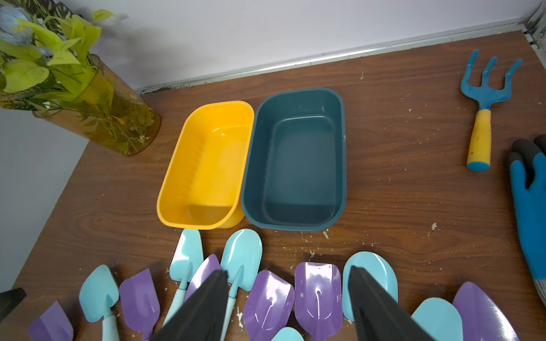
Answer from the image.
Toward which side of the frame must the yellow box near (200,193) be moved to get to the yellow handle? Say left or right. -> right
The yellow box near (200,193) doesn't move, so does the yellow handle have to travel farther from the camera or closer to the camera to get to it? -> farther
